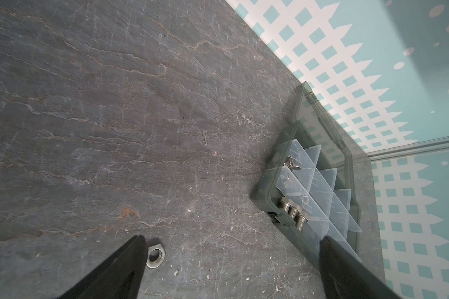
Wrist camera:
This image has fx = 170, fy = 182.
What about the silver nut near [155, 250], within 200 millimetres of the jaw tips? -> yes
